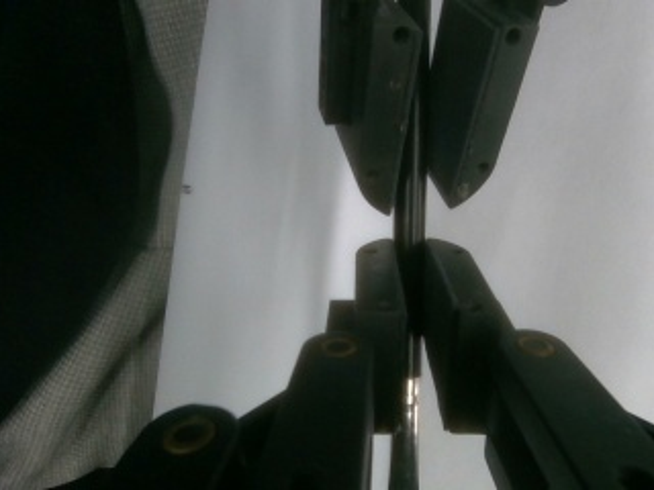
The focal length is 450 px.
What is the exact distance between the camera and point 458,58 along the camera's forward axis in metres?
0.08

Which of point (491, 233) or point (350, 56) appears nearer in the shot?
point (350, 56)

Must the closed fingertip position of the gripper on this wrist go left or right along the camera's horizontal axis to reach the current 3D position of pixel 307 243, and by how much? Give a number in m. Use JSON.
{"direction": "left", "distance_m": 0.026}

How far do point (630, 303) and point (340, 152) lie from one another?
13.9 cm

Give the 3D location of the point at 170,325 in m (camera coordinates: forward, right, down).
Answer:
(0.165, -0.056, 0.029)

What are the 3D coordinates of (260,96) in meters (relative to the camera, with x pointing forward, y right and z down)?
(0.159, -0.023, -0.052)

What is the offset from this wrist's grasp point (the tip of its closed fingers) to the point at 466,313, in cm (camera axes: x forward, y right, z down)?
(-4.2, 0.3, 0.4)

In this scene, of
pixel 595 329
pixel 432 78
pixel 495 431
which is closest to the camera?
pixel 495 431

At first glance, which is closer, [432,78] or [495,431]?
[495,431]

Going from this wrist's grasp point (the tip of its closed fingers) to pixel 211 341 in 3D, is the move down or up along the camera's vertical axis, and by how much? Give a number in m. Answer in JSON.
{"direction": "down", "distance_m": 0.029}

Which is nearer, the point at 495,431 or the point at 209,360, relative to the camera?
the point at 495,431

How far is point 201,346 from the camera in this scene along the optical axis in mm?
167

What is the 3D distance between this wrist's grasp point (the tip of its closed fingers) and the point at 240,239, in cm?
7.3

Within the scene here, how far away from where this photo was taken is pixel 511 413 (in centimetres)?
5.9

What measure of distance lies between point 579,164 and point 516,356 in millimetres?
140

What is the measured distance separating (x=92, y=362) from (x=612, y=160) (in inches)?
10.05

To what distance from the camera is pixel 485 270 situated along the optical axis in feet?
0.56

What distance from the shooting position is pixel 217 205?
0.16 metres

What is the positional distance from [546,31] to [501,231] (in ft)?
0.26

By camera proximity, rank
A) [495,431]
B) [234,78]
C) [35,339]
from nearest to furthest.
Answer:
1. [495,431]
2. [234,78]
3. [35,339]

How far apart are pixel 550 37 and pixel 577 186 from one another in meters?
0.06

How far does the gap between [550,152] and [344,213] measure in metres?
0.09

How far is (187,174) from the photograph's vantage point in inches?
6.30

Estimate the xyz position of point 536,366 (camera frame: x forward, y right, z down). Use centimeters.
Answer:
(6.0, 2.9, 1.7)

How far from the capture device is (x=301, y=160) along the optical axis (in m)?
0.16

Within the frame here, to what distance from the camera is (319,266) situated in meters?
0.17

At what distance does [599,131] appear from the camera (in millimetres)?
169
